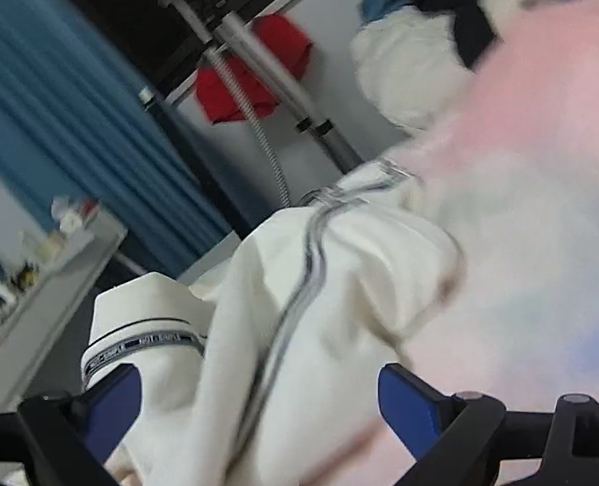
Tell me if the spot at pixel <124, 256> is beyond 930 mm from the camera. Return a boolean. True
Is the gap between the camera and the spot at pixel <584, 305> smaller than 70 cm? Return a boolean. True
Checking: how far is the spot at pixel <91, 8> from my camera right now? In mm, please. 1644 mm.
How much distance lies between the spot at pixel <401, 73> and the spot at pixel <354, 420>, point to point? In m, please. 0.879 m.
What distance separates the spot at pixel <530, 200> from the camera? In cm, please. 35.9 cm.
